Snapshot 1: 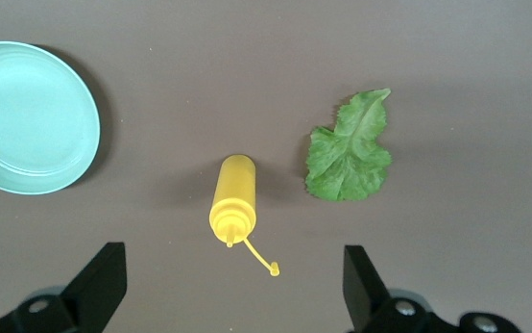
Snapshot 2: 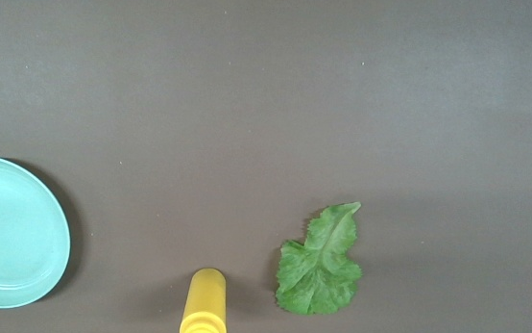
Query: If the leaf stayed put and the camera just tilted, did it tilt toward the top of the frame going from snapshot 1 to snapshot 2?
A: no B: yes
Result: B
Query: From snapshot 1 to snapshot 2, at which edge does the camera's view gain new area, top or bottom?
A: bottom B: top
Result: B
